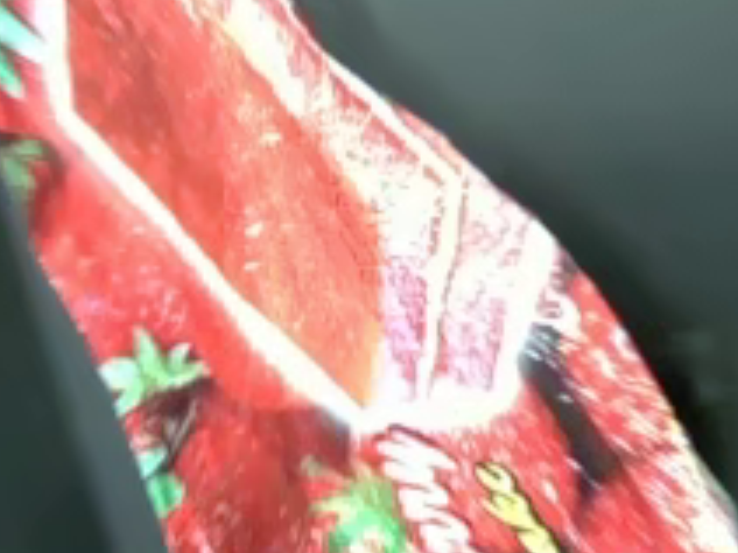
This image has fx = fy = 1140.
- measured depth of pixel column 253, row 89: 111 millimetres.
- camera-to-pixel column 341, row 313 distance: 111 millimetres.
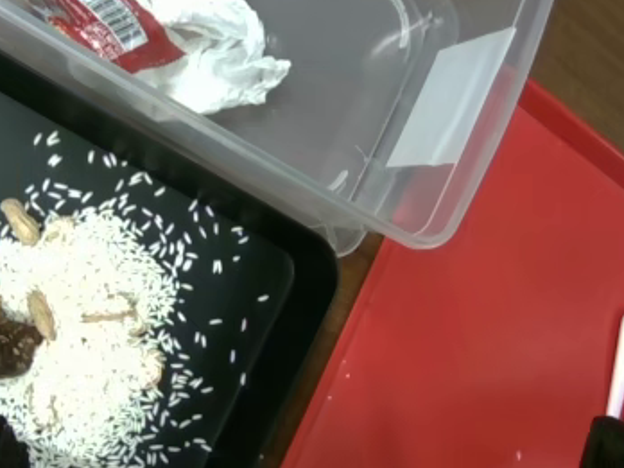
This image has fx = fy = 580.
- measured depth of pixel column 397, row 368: 374 millimetres.
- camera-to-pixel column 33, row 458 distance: 288 millimetres.
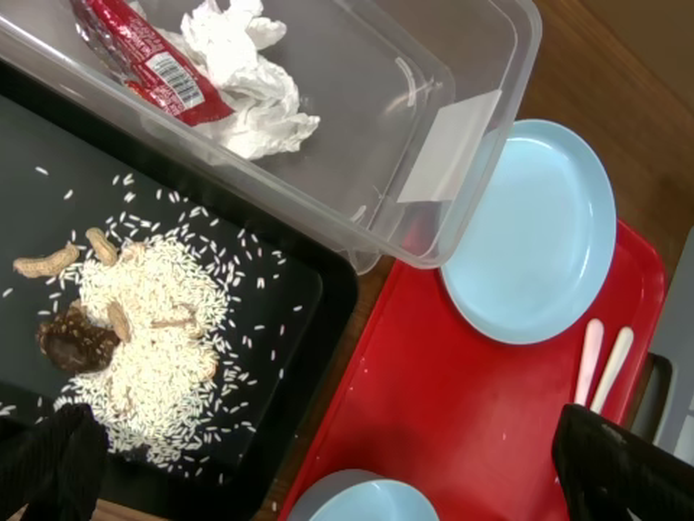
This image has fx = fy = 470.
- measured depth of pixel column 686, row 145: 525 millimetres.
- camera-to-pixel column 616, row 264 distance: 473 millimetres.
